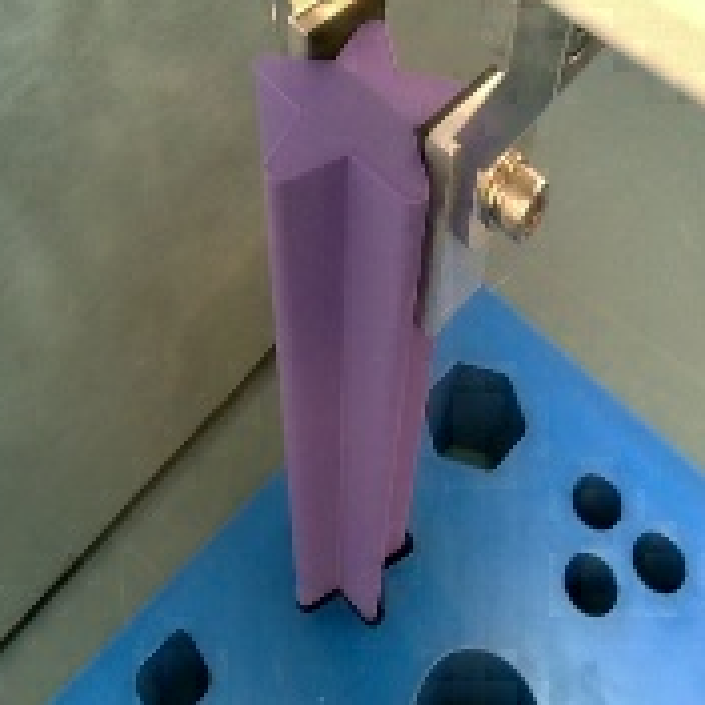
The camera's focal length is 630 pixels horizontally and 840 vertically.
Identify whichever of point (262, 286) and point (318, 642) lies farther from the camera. Point (262, 286) is further.
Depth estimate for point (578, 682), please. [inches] 8.1 inches, roughly.
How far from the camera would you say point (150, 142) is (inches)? I'd estimate 12.4 inches.
